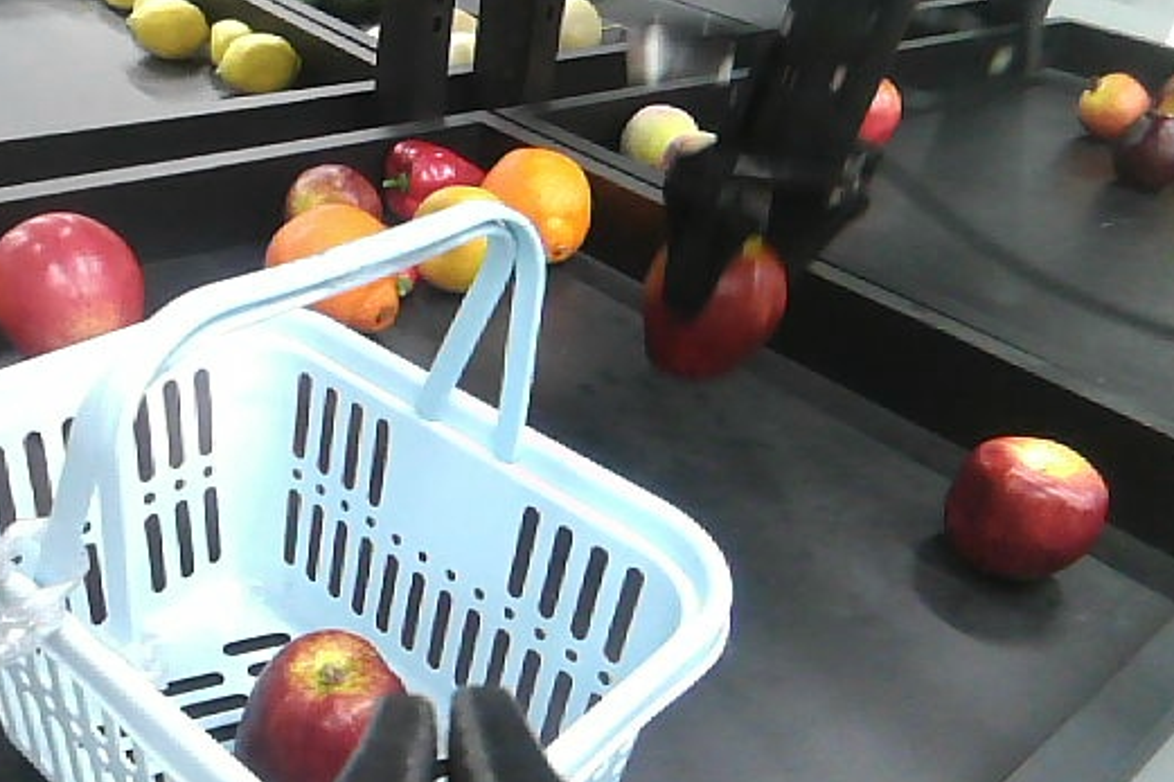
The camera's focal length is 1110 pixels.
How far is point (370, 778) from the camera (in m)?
0.095
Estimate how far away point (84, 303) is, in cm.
67.3
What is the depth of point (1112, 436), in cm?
68.5
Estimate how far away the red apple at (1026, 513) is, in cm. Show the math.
Physical size ≈ 7.8 cm
Endpoints: (1026, 438), (1026, 578)
Apparent size = 578 - 438 = 140 px
Distance from the camera = focal length * physical size / apparent size = 1110 * 7.8 / 140 = 61.8 cm
